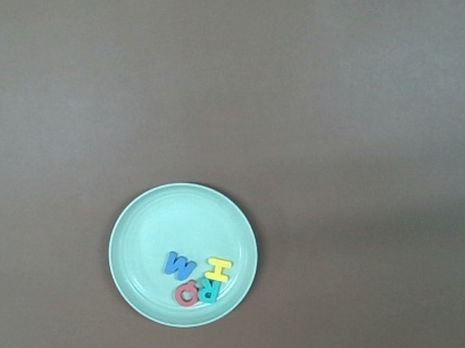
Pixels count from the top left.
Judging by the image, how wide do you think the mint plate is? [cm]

20.0 cm.

